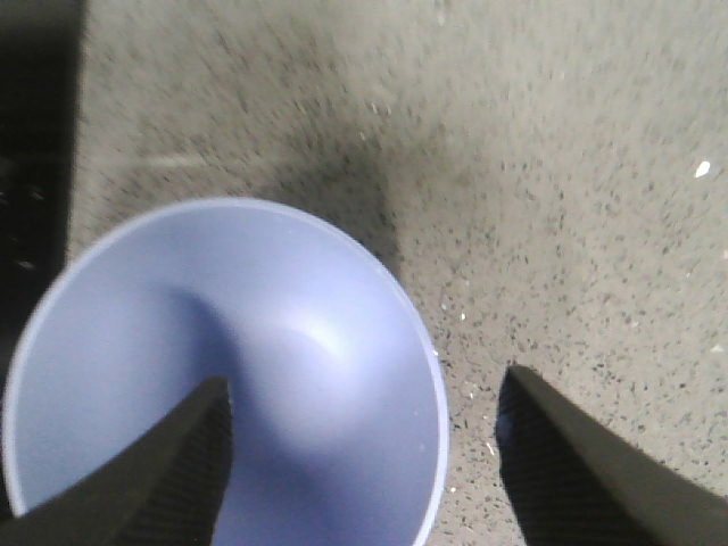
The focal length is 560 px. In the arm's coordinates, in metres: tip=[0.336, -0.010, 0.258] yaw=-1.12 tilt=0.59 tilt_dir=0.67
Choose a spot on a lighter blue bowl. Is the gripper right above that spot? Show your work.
Lighter blue bowl: pixel (248, 290)
Where the gripper would land: (406, 397)
Error right in the picture ≈ -0.068 m
Error up in the picture ≈ 0.046 m
Picture right, in the arm's axes = (cos(yaw), sin(yaw)) = (cos(-1.12), sin(-1.12)) = (0.436, -0.900)
Picture up, in the arm's axes = (-sin(yaw), cos(yaw)) = (0.900, 0.436)
Move = error right × picture right + error up × picture up = -0.068 × (0.436, -0.900) + 0.046 × (0.900, 0.436) = (0.012, 0.081) m
New position = tip + move = (0.336, -0.010) + (0.012, 0.081) = (0.348, 0.071) m
Distance to move = √(0.012² + 0.081²) = 0.082 m
Lined up (within 0.02 m)? 0.082 ≥ 0.02, so no
